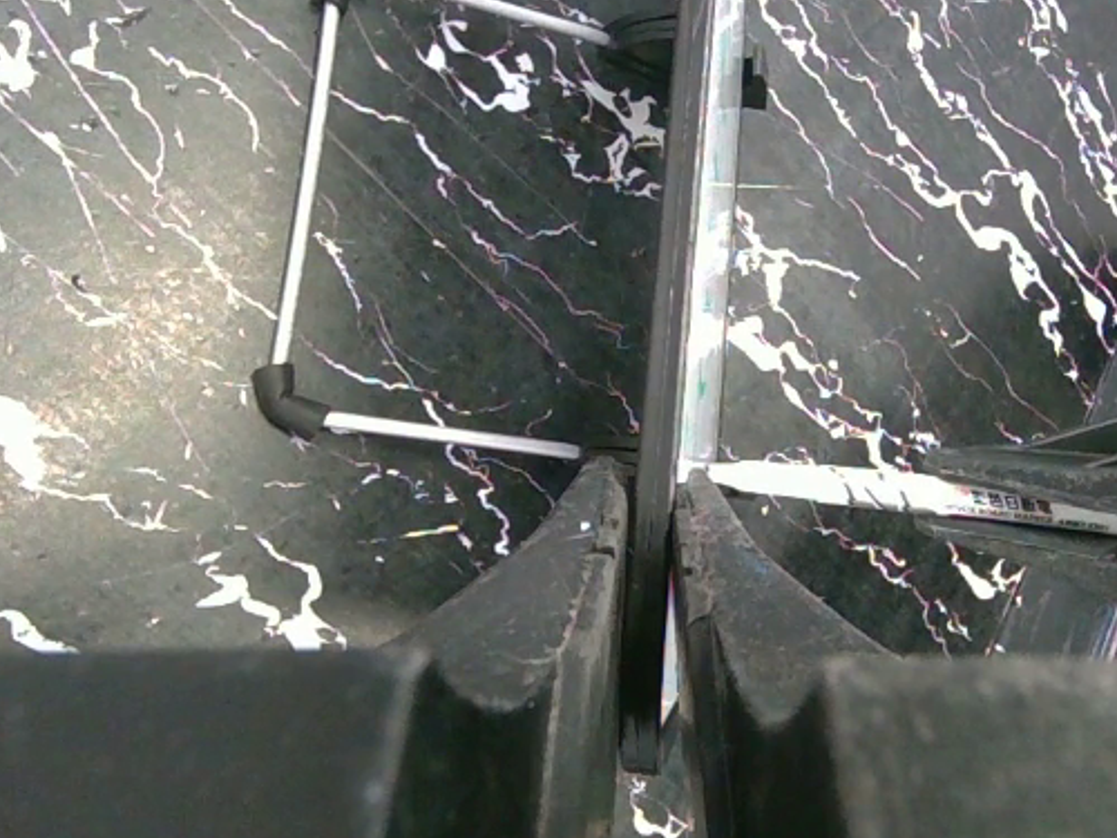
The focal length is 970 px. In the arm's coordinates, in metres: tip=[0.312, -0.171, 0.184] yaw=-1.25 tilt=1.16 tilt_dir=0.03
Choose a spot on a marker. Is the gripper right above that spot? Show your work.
Marker: pixel (919, 492)
Where the gripper would land: (340, 516)
Gap right in the picture: about 0.115 m
Gap up in the picture: about 0.005 m
Picture right, in the arm's axes = (cos(yaw), sin(yaw)) = (cos(-1.25), sin(-1.25)) = (0.315, -0.949)
Picture up, in the arm's axes = (-sin(yaw), cos(yaw)) = (0.949, 0.315)
Move = gap right * picture right + gap up * picture up = 0.115 * (0.315, -0.949) + 0.005 * (0.949, 0.315) = (0.041, -0.108) m
New position = tip + move = (0.312, -0.171) + (0.041, -0.108) = (0.353, -0.279) m
Length of the move = sqrt(0.041^2 + (-0.108)^2) = 0.116 m
Lined up (within 0.02 m)? 0.116 >= 0.02, so no
